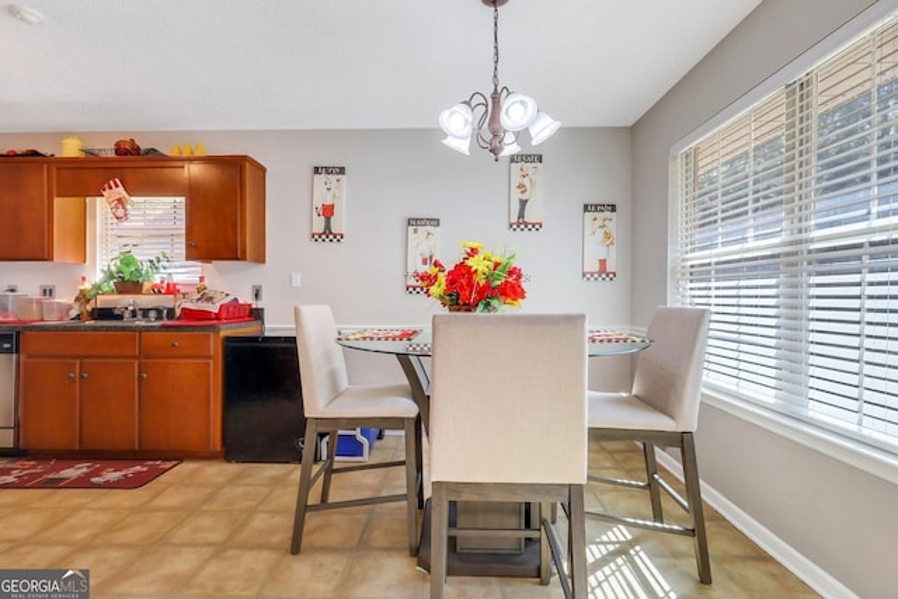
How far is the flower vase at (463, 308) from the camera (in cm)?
173.6
